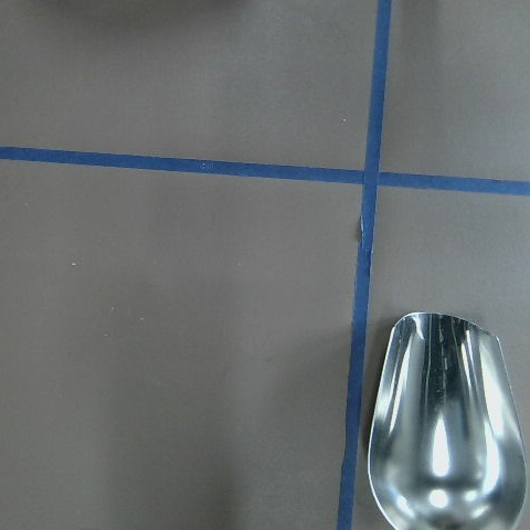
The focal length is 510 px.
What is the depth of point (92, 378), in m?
0.377
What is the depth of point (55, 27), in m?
0.398
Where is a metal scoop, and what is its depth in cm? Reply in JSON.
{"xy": [447, 466], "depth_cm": 33.2}
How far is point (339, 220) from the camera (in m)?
0.370
